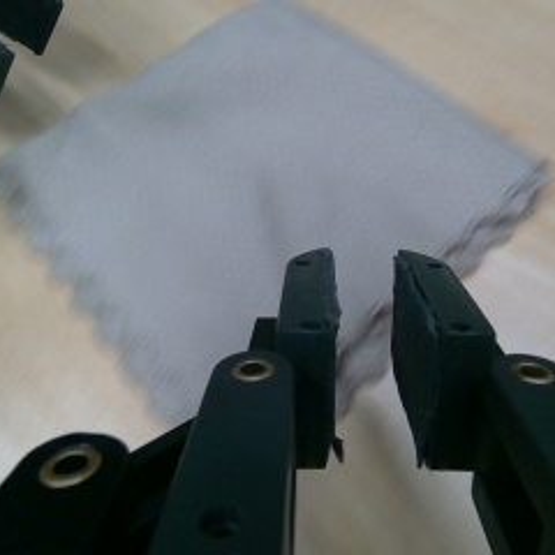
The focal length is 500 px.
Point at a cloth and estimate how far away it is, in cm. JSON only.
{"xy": [260, 195], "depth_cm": 16.1}
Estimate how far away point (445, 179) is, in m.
0.16
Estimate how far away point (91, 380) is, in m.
0.13
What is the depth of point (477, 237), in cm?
14.9
